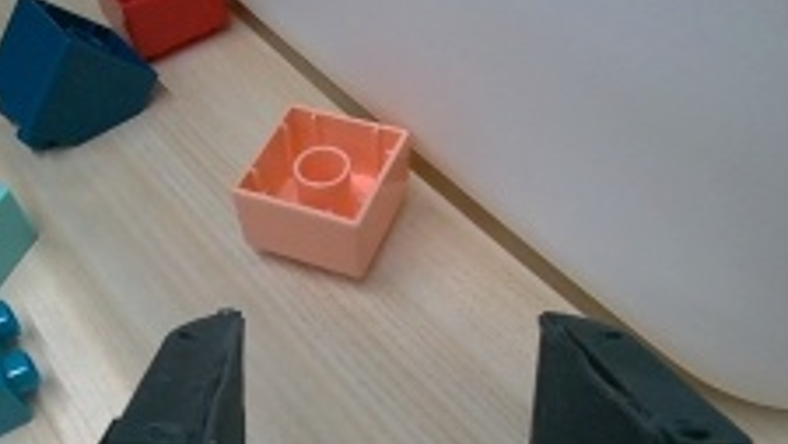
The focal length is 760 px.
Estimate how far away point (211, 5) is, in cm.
23.4
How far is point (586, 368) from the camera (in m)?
0.09
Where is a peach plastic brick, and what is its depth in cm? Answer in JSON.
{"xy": [323, 190], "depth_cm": 17.3}
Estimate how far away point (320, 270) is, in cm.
18.7
